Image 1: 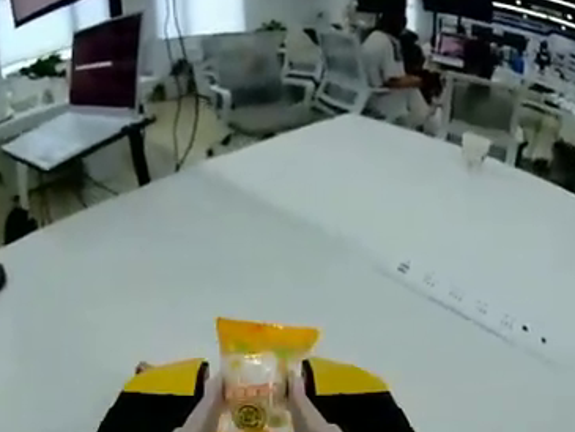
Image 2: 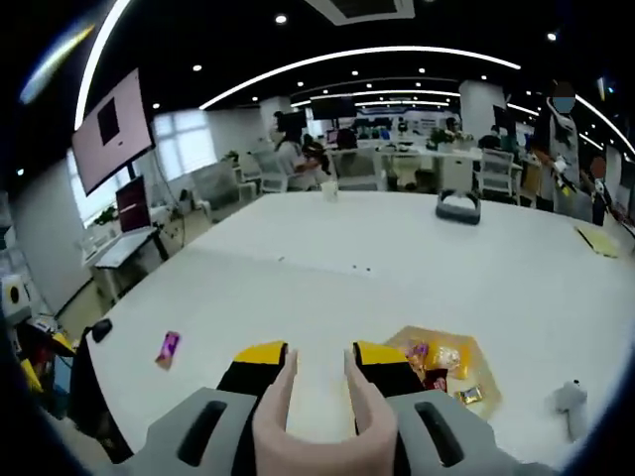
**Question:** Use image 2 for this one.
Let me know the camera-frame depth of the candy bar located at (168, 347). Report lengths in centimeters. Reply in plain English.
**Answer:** Maybe 29.8 centimetres.

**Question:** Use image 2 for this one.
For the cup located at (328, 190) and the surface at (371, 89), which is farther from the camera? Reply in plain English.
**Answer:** The surface at (371, 89), I'd say.

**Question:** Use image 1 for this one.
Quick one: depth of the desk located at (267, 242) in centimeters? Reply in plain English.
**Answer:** Roughly 48.8 centimetres.

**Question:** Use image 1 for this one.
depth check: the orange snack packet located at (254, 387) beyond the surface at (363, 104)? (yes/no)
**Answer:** No.

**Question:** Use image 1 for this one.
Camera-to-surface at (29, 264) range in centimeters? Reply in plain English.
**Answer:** Close to 41.2 centimetres.

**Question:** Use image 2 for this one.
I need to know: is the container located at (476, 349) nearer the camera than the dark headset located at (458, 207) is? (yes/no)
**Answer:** Yes.

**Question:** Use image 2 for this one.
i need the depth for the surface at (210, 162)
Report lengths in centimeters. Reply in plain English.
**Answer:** 460.0 centimetres.

